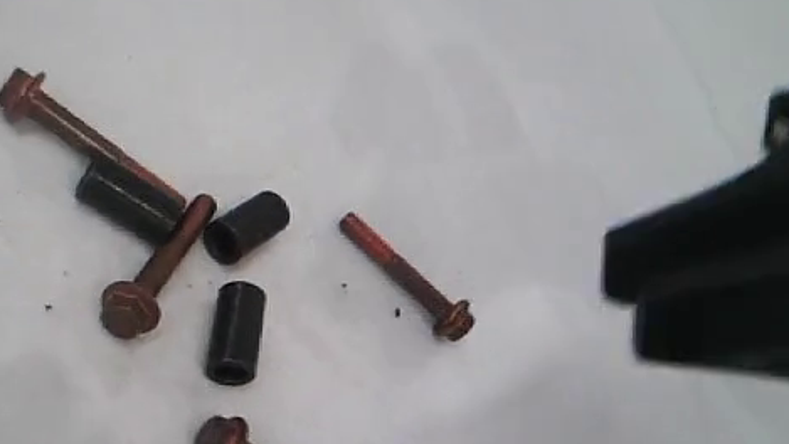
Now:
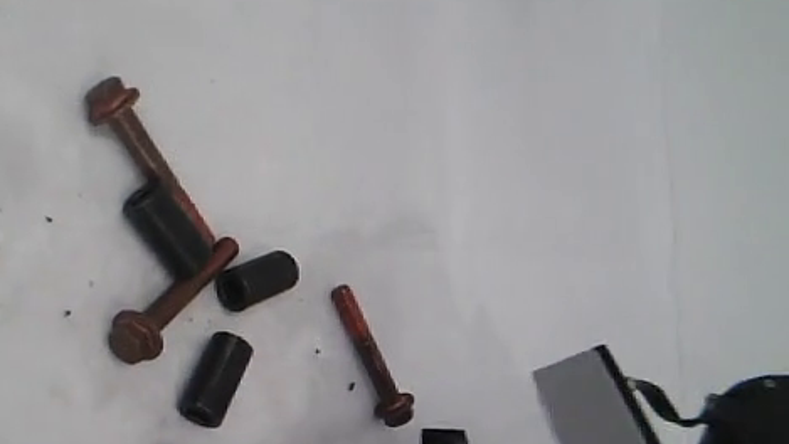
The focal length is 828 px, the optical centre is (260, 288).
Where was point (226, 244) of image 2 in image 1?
[201, 200]
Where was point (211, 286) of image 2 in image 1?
[198, 245]
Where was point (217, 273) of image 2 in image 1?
[201, 230]
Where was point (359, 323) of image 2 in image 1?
[379, 247]
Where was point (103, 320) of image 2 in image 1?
[91, 305]
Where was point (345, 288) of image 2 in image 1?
[351, 216]
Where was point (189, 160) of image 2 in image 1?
[131, 134]
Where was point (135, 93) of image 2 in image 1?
[41, 76]
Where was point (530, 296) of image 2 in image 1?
[565, 181]
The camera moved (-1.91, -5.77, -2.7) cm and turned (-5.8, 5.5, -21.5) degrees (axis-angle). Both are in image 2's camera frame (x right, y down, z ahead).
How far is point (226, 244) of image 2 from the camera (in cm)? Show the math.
Match in image 1: (201, 200)
Lens distortion: small
Corrected for the turn = (201, 200) rotated by (5.8, -5.5, 21.5) degrees = (174, 84)
Parallax in y = 84 - 244 = -160 px
Pixels from centre = 84 - 288 = -204 px
Depth = (focal length × move down - pixels from centre × move ahead) / parallax = (828 × (-5.77) - (-204) × (-2.7)) / (-160) = (-4777.56 - 550.8) / (-160) = -5328.36 / (-160) = 33.3 cm
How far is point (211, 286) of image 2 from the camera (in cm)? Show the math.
Match in image 1: (198, 245)
Lens distortion: small
Corrected for the turn = (198, 245) rotated by (5.8, -5.5, 21.5) degrees = (154, 126)
Parallax in y = 126 - 286 = -160 px
Pixels from centre = 126 - 288 = -162 px
Depth = (focal length × move down - pixels from centre × move ahead) / parallax = (828 × (-5.77) - (-162) × (-2.7)) / (-160) = (-4777.56 - 437.4) / (-160) = -5214.96 / (-160) = 32.6 cm
